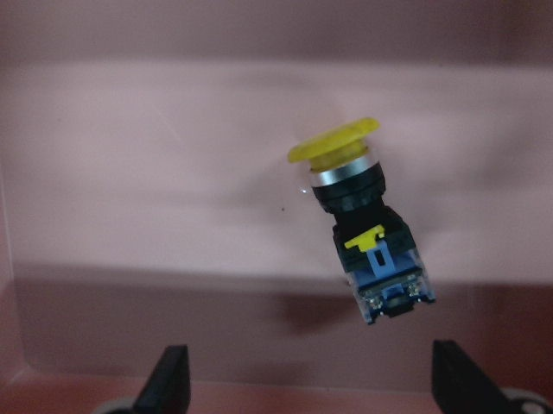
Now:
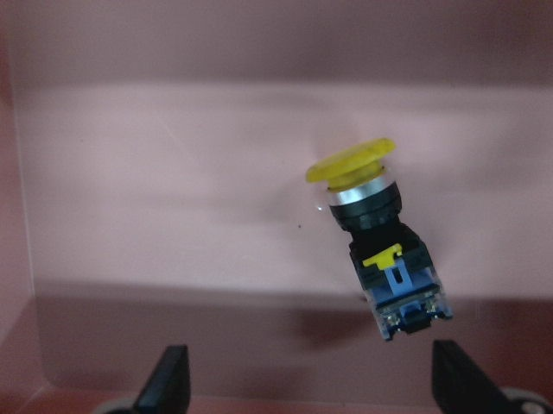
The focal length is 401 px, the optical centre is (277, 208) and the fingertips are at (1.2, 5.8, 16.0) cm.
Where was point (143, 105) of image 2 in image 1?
[129, 85]
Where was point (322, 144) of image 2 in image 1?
[307, 125]
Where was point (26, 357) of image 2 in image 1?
[5, 340]
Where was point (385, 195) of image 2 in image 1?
[368, 175]
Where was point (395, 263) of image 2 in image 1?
[377, 245]
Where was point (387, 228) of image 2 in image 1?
[370, 210]
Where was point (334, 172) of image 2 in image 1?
[316, 152]
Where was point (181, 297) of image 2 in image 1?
[165, 281]
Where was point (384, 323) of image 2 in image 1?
[366, 306]
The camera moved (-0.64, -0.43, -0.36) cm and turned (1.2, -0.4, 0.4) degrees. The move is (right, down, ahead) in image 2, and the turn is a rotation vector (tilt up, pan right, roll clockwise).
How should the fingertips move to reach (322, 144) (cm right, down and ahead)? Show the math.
Same point in image 1: (307, 125)
Lens distortion: small
With the camera's turn undone = (307, 125) rotated by (-1.2, 0.4, -0.4) degrees = (309, 133)
Shift in x = 309 − 322 = -13 px
Pixels from centre = 309 − 277 = 32 px
Depth = (focal length × move right − pixels from centre × move ahead) ÷ shift = (401 × (-0.64) − 32 × (-0.36)) ÷ (-13) = (-256.64 − (-11.52)) ÷ (-13) = -245.12 ÷ (-13) = 18.9 cm
Right of the camera = (x − centre x) × depth ÷ focal length = (322 − 277) × 18.9 ÷ 401 = 2.1 cm
Down from the camera = (y − centre y) × depth ÷ focal length = (144 − 208) × 18.9 ÷ 401 = -3.0 cm
From the fingertips = (right, down, depth) − fingertips = (2.1, -3.0, 18.9) − (1.2, 5.8, 16.0) = (0.9, -8.8, 2.9) cm
Would closing now pinch that exact spot? no
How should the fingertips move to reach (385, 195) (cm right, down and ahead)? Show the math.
Same point in image 1: (368, 175)
Lens distortion: small
With the camera's turn undone = (368, 175) rotated by (-1.2, 0.4, -0.4) degrees = (371, 183)
Shift in x = 371 − 385 = -14 px
Pixels from centre = 371 − 277 = 94 px
Depth = (focal length × move right − pixels from centre × move ahead) ÷ shift = (401 × (-0.64) − 94 × (-0.36)) ÷ (-14) = (-256.64 − (-33.84)) ÷ (-14) = -222.8 ÷ (-14) = 15.9 cm
Right of the camera = (x − centre x) × depth ÷ focal length = (385 − 277) × 15.9 ÷ 401 = 4.3 cm
Down from the camera = (y − centre y) × depth ÷ focal length = (195 − 208) × 15.9 ÷ 401 = -0.5 cm
From the fingertips = (right, down, depth) − fingertips = (4.3, -0.5, 15.9) − (1.2, 5.8, 16.0) = (3.1, -6.3, -0.1) cm
Would closing now pinch that exact spot? no
